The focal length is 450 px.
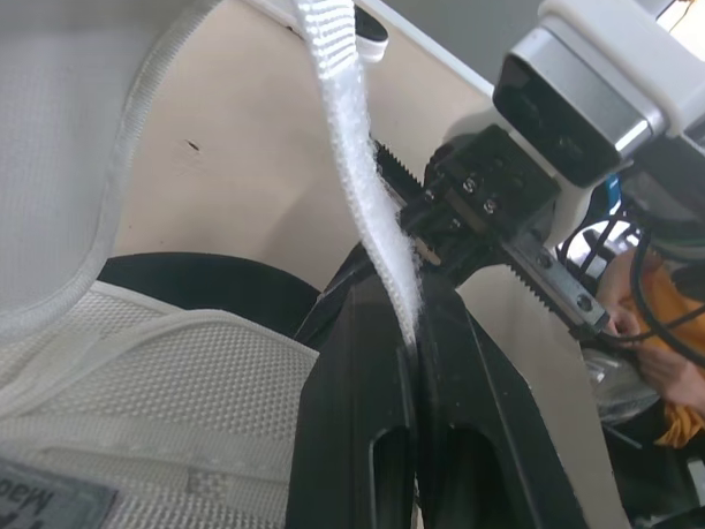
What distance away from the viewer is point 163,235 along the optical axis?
0.170 meters

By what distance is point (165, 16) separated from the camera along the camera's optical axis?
0.079 m

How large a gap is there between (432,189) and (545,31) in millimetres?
62

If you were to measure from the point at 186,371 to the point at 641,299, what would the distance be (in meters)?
0.228

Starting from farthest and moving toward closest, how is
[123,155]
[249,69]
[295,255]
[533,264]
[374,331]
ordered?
1. [249,69]
2. [295,255]
3. [533,264]
4. [123,155]
5. [374,331]

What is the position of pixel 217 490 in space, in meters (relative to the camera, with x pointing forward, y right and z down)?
(0.093, -0.028, 0.047)

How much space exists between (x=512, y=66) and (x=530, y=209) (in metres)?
0.047

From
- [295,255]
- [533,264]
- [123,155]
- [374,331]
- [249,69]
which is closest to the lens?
[374,331]

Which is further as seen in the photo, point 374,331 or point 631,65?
point 631,65

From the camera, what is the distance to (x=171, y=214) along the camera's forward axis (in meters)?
0.180

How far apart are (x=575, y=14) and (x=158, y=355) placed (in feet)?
0.414

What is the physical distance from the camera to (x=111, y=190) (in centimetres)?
9.8

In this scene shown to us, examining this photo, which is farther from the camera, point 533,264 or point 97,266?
point 533,264

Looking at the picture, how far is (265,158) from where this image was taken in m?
0.242

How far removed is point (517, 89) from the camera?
117mm

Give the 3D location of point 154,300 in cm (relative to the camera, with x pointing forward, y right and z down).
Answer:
(13.0, -5.7, 1.0)

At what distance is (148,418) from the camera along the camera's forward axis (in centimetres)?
10.0

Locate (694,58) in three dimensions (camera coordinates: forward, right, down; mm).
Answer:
(95, 72, -44)

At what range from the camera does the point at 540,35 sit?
0.338 ft

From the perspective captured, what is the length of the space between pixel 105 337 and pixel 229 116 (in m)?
0.168

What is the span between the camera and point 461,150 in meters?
0.148

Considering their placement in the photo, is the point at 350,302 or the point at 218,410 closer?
the point at 350,302

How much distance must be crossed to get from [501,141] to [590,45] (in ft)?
0.155
